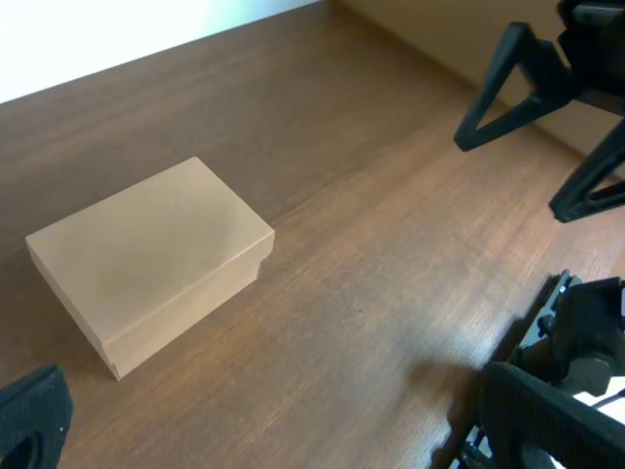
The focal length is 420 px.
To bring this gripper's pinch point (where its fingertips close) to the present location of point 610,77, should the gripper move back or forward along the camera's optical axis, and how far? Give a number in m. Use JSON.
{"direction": "forward", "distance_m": 0.154}

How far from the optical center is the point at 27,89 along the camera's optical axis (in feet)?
1.990

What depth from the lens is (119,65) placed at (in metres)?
0.692

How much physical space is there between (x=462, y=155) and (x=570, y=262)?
24.5 cm

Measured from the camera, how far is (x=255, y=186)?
1.996 feet

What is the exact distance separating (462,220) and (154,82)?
0.548 m

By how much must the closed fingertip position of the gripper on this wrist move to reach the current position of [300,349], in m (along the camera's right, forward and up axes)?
(-0.007, 0.386, -0.097)

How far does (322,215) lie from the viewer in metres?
0.608

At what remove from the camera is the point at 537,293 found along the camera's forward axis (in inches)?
24.55

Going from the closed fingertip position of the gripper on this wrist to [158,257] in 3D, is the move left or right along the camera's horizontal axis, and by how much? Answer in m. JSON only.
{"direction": "left", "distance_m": 0.137}

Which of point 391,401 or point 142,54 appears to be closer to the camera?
point 391,401

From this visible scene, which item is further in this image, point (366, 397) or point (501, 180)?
point (501, 180)

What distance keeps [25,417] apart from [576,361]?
459mm

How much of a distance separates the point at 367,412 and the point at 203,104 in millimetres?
521

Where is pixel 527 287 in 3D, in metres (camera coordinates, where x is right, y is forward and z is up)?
(0.306, 0.626, -0.075)

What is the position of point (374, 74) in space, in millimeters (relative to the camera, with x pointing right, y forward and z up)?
(123, 863, 322)

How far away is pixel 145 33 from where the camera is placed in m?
0.701

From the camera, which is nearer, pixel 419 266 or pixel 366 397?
pixel 366 397

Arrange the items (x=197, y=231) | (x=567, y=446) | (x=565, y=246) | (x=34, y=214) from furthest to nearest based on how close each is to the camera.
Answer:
(x=565, y=246), (x=34, y=214), (x=197, y=231), (x=567, y=446)

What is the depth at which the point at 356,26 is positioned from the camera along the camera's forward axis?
0.970m

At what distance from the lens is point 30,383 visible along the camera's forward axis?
0.254 ft

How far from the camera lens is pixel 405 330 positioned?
53.2 centimetres

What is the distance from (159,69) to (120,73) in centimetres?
6.5

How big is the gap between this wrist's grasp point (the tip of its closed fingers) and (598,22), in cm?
25.3

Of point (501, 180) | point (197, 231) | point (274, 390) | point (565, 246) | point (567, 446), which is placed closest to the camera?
point (567, 446)

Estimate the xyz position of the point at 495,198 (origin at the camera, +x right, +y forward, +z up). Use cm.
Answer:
(30.2, 72.5, 6.0)

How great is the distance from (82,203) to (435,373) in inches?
19.00
